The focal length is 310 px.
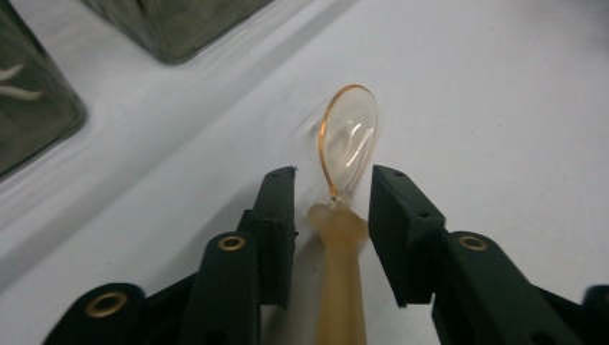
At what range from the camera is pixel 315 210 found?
0.348 feet

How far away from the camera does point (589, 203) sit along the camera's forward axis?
0.139 metres

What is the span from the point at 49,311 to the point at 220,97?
3.68 inches

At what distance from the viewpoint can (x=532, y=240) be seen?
0.127m

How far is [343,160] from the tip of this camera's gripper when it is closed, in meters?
0.021

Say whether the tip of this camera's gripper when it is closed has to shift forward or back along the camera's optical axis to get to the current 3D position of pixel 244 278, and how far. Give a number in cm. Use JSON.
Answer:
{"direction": "back", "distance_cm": 5.6}

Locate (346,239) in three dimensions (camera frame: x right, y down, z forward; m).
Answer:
(0.013, 0.021, 0.097)

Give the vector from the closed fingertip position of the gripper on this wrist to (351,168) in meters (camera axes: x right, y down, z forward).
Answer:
(0.010, -0.009, 0.015)

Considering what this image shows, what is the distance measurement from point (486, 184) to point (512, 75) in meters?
0.075

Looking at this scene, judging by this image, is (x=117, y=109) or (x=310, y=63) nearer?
(x=117, y=109)

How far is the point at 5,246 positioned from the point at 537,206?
199 millimetres

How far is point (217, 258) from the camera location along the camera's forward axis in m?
0.063

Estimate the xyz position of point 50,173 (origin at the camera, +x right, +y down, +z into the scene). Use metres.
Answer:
(-0.090, 0.000, 0.109)

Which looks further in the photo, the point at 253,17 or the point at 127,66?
the point at 253,17

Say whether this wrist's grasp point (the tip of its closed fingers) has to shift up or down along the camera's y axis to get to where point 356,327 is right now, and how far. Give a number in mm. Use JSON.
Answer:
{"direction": "down", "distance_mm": 35}

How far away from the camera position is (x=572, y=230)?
0.132 metres

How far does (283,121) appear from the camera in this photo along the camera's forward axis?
133 mm

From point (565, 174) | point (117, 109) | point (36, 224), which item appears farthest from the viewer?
point (565, 174)

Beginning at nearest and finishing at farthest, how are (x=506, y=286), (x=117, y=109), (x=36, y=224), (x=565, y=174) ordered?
(x=506, y=286)
(x=36, y=224)
(x=117, y=109)
(x=565, y=174)

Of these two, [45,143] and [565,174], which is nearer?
[45,143]

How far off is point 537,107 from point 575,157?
0.100 feet

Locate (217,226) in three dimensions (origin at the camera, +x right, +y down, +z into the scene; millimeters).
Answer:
(-31, 19, 110)

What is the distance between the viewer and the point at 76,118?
0.371 feet

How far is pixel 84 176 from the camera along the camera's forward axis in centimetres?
11.0

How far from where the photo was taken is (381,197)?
87 mm

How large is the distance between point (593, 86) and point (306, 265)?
194mm
